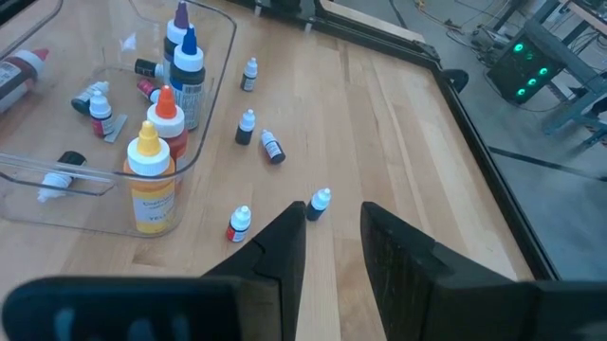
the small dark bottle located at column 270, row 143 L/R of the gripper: left
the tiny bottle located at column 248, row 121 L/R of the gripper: left
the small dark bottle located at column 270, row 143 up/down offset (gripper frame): down: 45 millimeters
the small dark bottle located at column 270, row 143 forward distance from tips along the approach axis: 262 millimeters
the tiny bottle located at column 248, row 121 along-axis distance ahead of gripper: 257 millimeters
